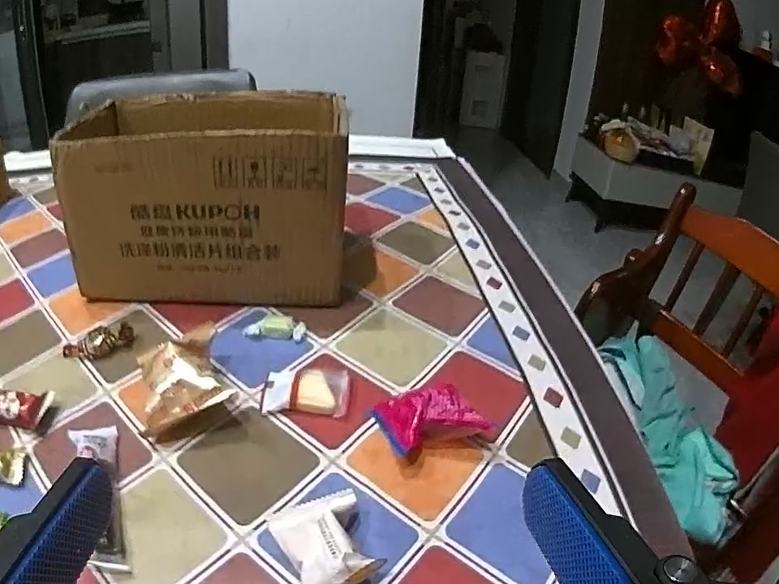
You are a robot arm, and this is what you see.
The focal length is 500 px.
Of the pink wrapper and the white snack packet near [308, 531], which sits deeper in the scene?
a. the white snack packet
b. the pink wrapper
b
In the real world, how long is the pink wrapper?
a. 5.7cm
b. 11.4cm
a
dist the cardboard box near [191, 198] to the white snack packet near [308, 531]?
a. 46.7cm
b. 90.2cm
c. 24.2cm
c
